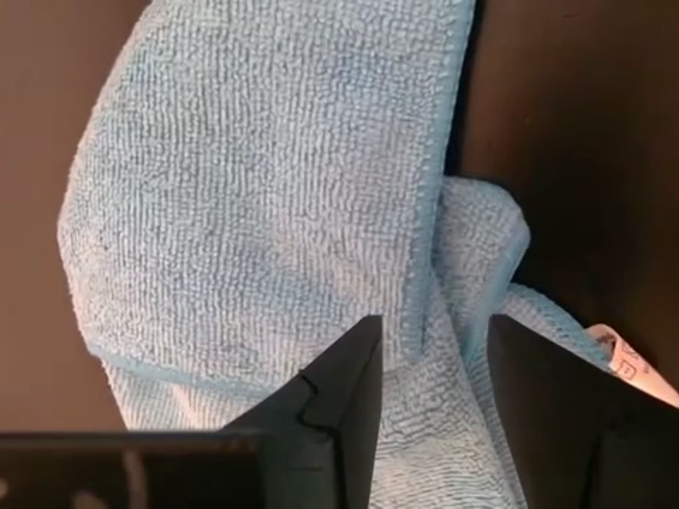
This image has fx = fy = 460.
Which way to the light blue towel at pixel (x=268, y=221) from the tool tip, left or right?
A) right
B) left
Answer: B
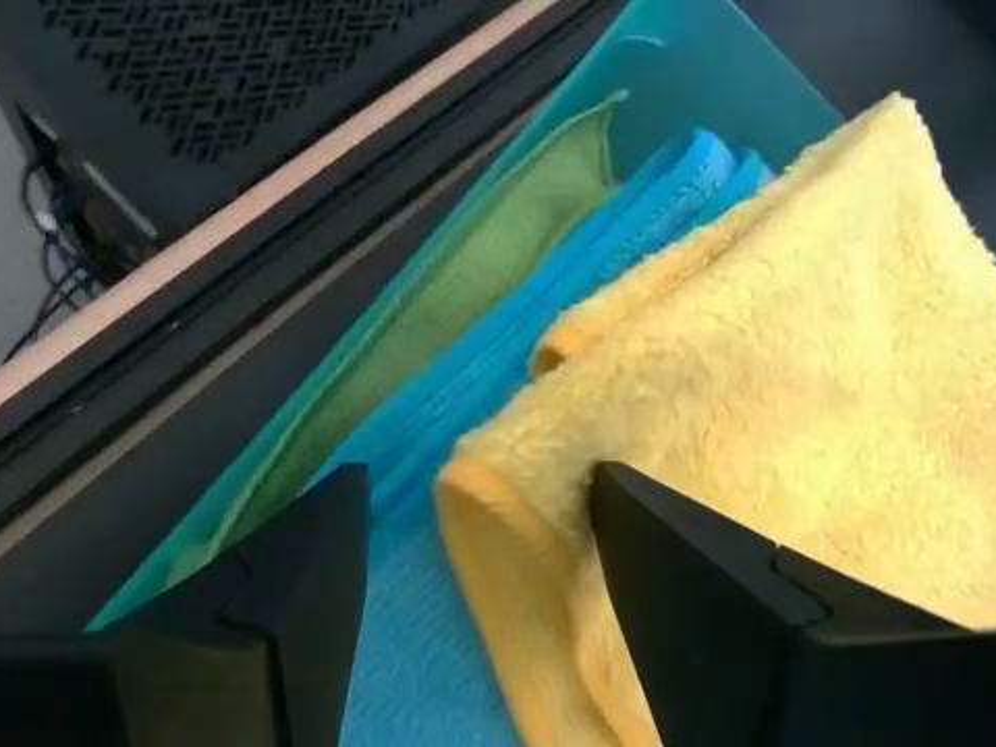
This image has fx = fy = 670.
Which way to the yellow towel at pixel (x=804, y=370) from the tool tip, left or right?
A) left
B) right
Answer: B
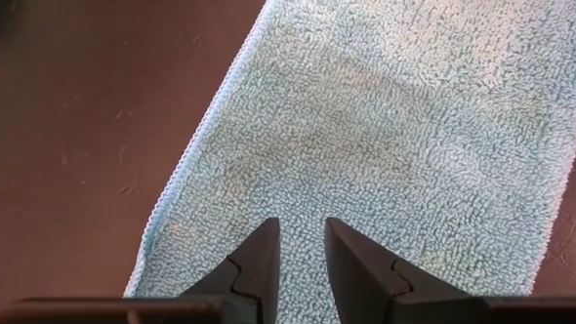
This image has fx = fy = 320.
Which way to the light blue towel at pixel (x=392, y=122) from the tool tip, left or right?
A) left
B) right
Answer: B
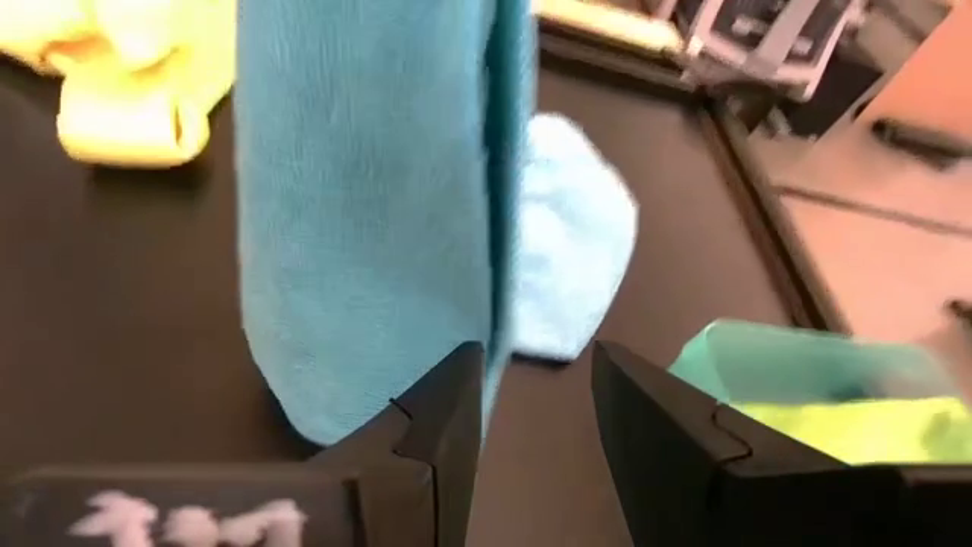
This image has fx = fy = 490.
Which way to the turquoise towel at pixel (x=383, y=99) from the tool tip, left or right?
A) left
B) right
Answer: A
